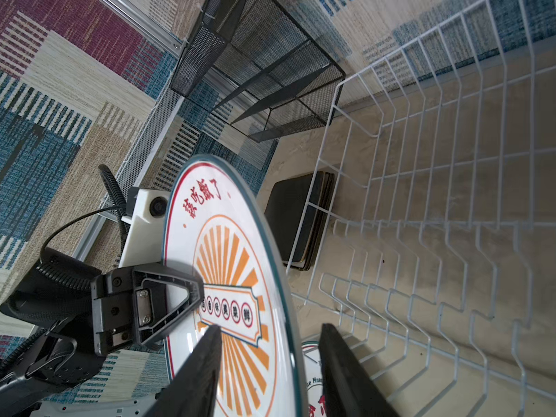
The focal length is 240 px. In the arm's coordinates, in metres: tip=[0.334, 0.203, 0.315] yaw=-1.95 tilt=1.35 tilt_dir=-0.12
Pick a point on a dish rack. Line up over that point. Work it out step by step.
Dish rack: at (454, 277)
Where the gripper would land: (483, 399)
Offset right in the image ≈ 0.030 m (measured parallel to the ground, though from here the point appears left of the landing spot)
Offset up in the image ≈ 0.114 m
Image right, in the arm's axes = (cos(yaw), sin(yaw)) = (cos(-1.95), sin(-1.95)) = (-0.370, -0.929)
Image up, in the arm's axes = (-sin(yaw), cos(yaw)) = (0.929, -0.370)
Move = offset right · image right + offset up · image up = 0.030 · (-0.370, -0.929) + 0.114 · (0.929, -0.370) = (0.095, -0.070) m
Target = tip + move = (0.334, 0.203) + (0.095, -0.070) = (0.429, 0.133) m
Distance to move = √(0.095² + (-0.070)²) = 0.118 m
Lined up already (within 0.02 m)? 0.118 ≥ 0.02, so no
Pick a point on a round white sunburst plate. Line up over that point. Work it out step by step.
Round white sunburst plate: at (220, 246)
Where the gripper would land: (483, 399)
Offset right in the image ≈ -0.047 m
Offset up in the image ≈ 0.065 m
Image right, in the arm's axes = (cos(yaw), sin(yaw)) = (cos(-1.95), sin(-1.95)) = (-0.370, -0.929)
Image up, in the arm's axes = (-sin(yaw), cos(yaw)) = (0.929, -0.370)
Move = offset right · image right + offset up · image up = -0.047 · (-0.370, -0.929) + 0.065 · (0.929, -0.370) = (0.078, 0.020) m
Target = tip + move = (0.334, 0.203) + (0.078, 0.020) = (0.412, 0.223) m
Distance to move = √(0.078² + 0.020²) = 0.081 m
Lined up already (within 0.02 m)? 0.081 ≥ 0.02, so no
